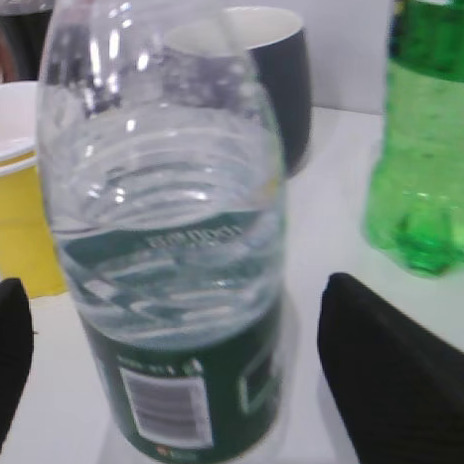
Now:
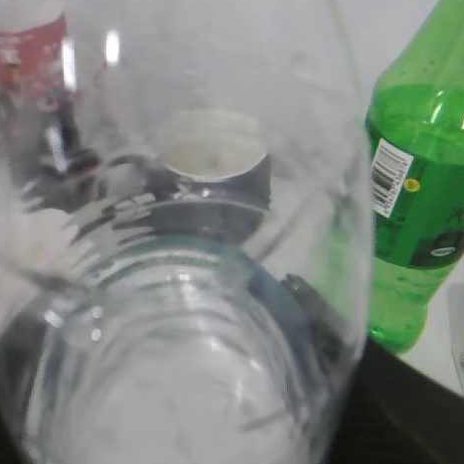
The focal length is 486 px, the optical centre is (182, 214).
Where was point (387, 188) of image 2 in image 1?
out of view
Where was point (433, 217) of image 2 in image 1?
out of view
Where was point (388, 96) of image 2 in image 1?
out of view
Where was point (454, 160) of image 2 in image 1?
out of view
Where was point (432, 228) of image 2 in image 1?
out of view
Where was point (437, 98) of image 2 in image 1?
out of view
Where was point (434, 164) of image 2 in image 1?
out of view
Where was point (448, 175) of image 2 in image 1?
out of view
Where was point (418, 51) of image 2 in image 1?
out of view
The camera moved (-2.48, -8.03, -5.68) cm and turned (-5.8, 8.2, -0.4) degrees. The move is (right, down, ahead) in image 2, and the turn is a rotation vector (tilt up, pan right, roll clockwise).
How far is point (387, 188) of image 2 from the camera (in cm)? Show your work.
Match in image 1: out of view, so can't triangulate
Estimated depth ≈ 20.3 cm
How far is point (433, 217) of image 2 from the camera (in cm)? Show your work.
Match in image 1: out of view, so can't triangulate
Estimated depth ≈ 20.0 cm
